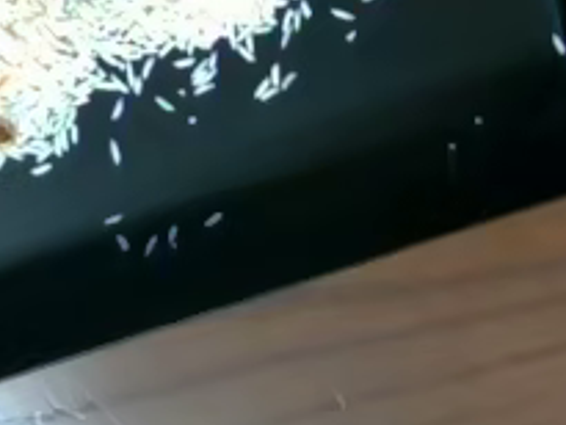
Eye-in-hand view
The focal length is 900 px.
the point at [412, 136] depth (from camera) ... 11.2 in
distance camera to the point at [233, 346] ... 11.2 in
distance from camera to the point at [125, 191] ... 10.4 in
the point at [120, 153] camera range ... 10.3 in
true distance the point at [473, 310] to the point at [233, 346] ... 3.0 in
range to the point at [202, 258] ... 10.5 in
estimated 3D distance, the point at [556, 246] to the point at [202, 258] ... 4.3 in
